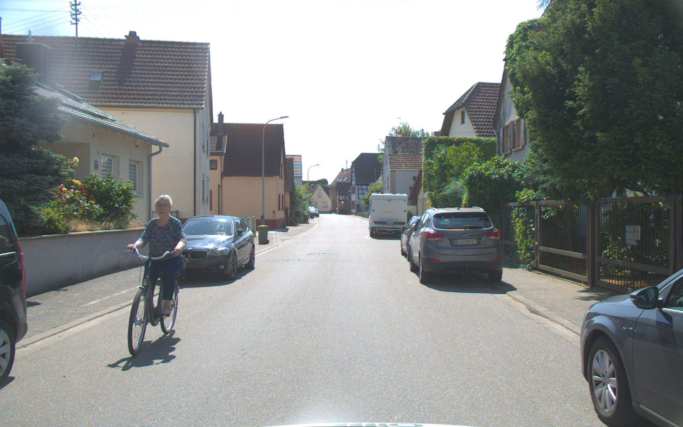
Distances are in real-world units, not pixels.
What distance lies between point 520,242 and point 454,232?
15.7 ft

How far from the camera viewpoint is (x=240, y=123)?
52106mm

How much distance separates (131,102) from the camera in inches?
1146

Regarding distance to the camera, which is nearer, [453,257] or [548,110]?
[548,110]

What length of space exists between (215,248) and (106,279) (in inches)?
104

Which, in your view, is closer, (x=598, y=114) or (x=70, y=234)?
(x=598, y=114)

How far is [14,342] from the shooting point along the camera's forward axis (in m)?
5.56

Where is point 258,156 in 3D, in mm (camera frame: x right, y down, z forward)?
(-7730, -4481, 50224)

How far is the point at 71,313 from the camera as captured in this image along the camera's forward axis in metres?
9.37

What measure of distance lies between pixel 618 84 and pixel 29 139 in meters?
10.5

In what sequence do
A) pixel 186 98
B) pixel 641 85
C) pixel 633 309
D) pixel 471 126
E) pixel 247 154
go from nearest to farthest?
pixel 633 309
pixel 641 85
pixel 186 98
pixel 471 126
pixel 247 154

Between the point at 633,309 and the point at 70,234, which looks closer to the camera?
the point at 633,309

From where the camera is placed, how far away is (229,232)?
15618mm

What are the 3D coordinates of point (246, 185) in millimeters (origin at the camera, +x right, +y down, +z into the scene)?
(-8584, -2017, 49039)

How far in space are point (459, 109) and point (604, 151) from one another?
31.2m

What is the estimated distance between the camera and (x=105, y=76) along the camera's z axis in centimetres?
3018

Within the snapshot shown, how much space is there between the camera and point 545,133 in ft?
35.7

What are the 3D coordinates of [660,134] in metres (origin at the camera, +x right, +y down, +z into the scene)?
(4.81, -1.10, 8.82)

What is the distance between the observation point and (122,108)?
2876 cm

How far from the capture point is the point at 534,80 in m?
10.6

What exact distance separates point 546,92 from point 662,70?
7.86 ft

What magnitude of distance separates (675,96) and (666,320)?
7.09m

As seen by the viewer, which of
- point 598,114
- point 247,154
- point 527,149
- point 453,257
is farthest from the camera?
point 247,154
